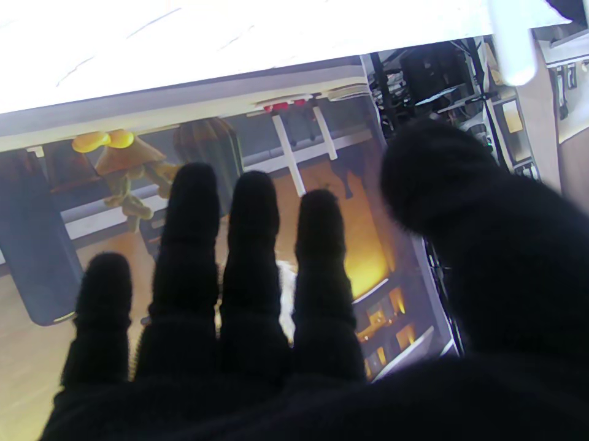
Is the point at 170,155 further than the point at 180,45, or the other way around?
the point at 170,155

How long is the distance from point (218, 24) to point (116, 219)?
0.40 metres

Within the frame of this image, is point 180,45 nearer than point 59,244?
Yes

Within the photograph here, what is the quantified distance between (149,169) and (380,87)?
0.70 m

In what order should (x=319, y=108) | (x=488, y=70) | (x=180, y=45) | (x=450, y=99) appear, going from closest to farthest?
(x=180, y=45), (x=319, y=108), (x=488, y=70), (x=450, y=99)

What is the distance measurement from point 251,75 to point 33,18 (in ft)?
1.85

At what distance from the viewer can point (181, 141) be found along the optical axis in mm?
596

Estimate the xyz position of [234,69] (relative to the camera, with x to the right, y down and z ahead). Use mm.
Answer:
(-63, -156, 339)

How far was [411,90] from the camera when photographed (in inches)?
110.98

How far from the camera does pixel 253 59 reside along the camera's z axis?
0.33m

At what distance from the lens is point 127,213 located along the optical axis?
20.98 inches

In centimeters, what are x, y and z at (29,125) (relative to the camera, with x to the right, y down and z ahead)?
(-39.2, -14.2, 44.9)

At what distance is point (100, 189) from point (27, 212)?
0.348ft

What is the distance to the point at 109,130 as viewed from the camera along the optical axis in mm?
518

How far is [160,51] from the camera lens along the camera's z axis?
0.25 meters

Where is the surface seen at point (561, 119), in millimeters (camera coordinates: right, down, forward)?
(945, -360, 1307)

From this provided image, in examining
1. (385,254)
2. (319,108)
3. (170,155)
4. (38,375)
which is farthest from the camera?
(385,254)

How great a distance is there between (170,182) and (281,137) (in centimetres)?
27.7

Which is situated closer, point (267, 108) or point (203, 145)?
point (203, 145)

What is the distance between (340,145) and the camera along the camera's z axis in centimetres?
85.4

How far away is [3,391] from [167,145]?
1.463 feet

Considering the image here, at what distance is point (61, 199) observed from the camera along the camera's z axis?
47.3 centimetres

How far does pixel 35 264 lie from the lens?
0.45m
